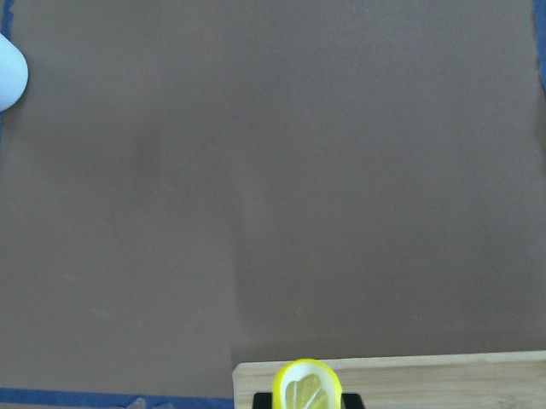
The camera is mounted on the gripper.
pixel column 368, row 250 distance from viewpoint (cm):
25.9
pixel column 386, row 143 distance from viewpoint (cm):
26.6
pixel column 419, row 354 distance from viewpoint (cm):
24.6
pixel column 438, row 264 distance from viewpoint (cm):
25.2
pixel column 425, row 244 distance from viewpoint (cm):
25.4
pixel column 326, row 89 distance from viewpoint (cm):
27.5
